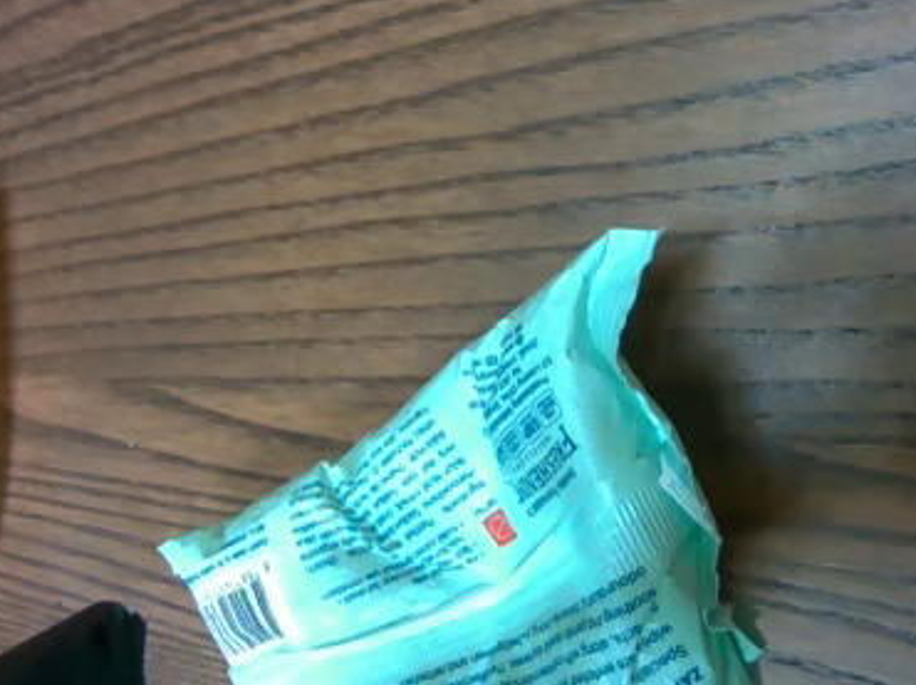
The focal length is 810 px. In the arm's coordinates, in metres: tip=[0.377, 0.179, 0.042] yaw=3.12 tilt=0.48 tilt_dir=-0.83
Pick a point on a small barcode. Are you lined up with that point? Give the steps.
Small barcode: at (236, 614)
Going straight down, the gripper lands at: (605, 603)
Gap right in the image ≈ -0.070 m
Gap up in the image ≈ -0.016 m
Image right, in the arm's axes = (cos(yaw), sin(yaw)) = (cos(3.12), sin(3.12)) = (-1.000, 0.022)
Image up, in the arm's axes = (-sin(yaw), cos(yaw)) = (-0.022, -1.000)
Move = gap right × image right + gap up × image up = -0.070 × (-1.000, 0.022) + (-0.016) × (-0.022, -1.000) = (0.070, 0.014) m
Target = tip + move = (0.377, 0.179) + (0.070, 0.014) = (0.447, 0.193) m
Distance to move = √(0.070² + 0.014²) = 0.071 m
Lined up (within 0.02 m)? 0.071 ≥ 0.02, so no
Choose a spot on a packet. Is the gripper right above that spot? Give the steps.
Packet: at (479, 557)
Going straight down, the gripper lands at: (605, 603)
Gap right in the image ≈ -0.021 m
Gap up in the image ≈ 0.002 m
Image right, in the arm's axes = (cos(yaw), sin(yaw)) = (cos(3.12), sin(3.12)) = (-1.000, 0.022)
Image up, in the arm's axes = (-sin(yaw), cos(yaw)) = (-0.022, -1.000)
Move = gap right × image right + gap up × image up = -0.021 × (-1.000, 0.022) + 0.002 × (-0.022, -1.000) = (0.021, -0.002) m
Target = tip + move = (0.377, 0.179) + (0.021, -0.002) = (0.398, 0.177) m
Distance to move = √(0.021² + (-0.002)²) = 0.021 m
Lined up (within 0.02 m)? 0.021 ≥ 0.02, so no
